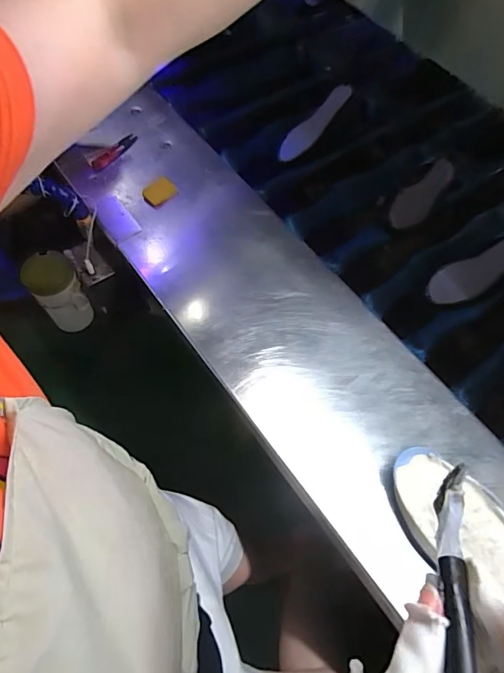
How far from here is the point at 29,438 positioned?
9.46 inches

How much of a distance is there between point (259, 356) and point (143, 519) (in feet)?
1.03

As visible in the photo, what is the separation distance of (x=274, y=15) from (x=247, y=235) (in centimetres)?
65.8

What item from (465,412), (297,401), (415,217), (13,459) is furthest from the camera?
(297,401)

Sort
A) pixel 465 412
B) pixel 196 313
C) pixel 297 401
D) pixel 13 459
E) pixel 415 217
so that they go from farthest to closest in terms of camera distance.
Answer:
1. pixel 297 401
2. pixel 415 217
3. pixel 196 313
4. pixel 465 412
5. pixel 13 459

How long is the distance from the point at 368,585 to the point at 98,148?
2.533ft

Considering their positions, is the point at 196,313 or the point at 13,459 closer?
the point at 13,459

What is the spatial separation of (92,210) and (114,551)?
22.45 inches

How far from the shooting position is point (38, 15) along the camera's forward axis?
0.786ft

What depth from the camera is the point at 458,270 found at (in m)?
0.72

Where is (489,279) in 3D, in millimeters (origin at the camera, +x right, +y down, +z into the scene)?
(378, -91, 715)

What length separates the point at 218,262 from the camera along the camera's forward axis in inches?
27.30

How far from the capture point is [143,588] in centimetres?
29.0

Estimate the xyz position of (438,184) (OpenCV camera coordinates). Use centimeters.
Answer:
(32.1, -26.2, 77.2)

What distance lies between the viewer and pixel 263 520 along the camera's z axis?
839 millimetres

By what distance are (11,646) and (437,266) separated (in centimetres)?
72.9

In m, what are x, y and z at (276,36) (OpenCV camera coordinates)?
(0.055, -0.663, 0.993)

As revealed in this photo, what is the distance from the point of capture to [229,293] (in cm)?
66.2

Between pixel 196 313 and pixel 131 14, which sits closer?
pixel 131 14

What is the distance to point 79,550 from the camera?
0.24 m

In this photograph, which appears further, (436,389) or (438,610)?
(436,389)

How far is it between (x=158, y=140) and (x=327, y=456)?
2.164ft

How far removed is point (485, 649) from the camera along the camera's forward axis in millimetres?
237
